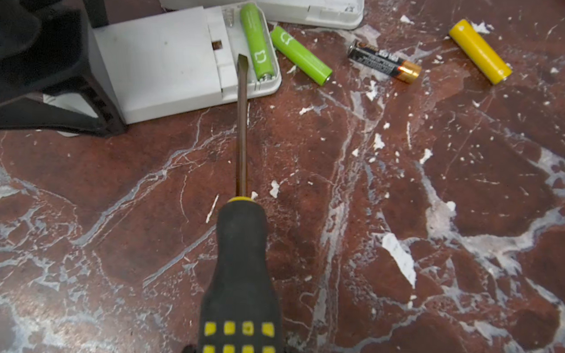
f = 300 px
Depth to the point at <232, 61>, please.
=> 6.5 inches
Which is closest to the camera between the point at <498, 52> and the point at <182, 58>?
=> The point at <182, 58>
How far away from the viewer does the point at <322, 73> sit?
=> 7.3 inches
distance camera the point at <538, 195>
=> 7.8 inches
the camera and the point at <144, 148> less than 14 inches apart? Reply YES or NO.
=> YES
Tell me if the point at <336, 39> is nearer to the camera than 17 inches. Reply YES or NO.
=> YES
